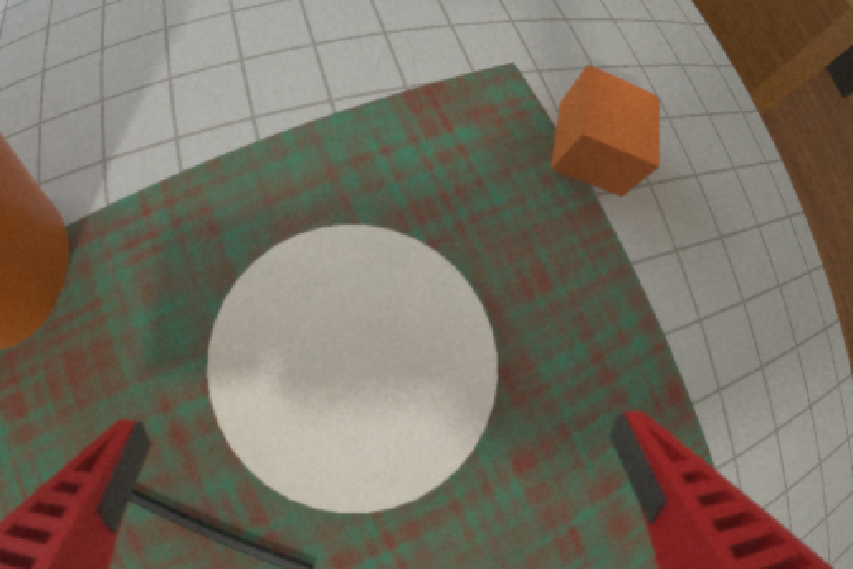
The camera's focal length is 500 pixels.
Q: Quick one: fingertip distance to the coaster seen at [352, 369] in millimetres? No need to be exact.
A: The gap is 53 millimetres.
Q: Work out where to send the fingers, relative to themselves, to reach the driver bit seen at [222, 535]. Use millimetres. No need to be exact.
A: You'd move 48 millimetres to the left, 56 millimetres down and 11 millimetres forward.
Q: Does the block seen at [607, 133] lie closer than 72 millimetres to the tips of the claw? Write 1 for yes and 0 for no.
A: 0
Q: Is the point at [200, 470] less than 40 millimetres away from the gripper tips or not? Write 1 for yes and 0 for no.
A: 0
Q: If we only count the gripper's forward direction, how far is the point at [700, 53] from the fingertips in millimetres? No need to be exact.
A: It's 170 millimetres.
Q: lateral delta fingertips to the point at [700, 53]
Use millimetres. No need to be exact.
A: Around 169 millimetres to the right.
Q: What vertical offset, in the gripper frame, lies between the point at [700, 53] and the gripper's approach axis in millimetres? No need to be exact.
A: Shift 80 millimetres up to line up.
